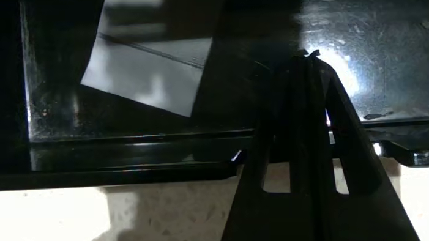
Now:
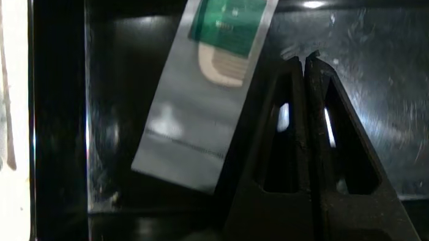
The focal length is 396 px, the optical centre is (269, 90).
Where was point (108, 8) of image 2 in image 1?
[53, 29]
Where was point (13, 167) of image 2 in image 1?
out of view
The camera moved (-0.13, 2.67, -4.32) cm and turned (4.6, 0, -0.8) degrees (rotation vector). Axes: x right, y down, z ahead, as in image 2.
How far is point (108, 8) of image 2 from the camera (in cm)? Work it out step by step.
In image 1: (53, 29)
Lens distortion: small
Without the rotation = (53, 29) rotated by (-4.6, 0, 0.8) degrees = (56, 58)
Parallax in x = 56 - 108 = -52 px
Pixels from centre = 56 - 269 = -213 px
Depth = (focal length * move right - pixels from centre * move ahead) / parallax = (396 * (-0.13) - (-213) * (-4.32)) / (-52) = (-51.48 - 920.16) / (-52) = -971.64 / (-52) = 18.7 cm
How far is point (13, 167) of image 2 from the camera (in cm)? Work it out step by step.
In image 1: out of view, so can't triangulate
Depth: about 19.6 cm
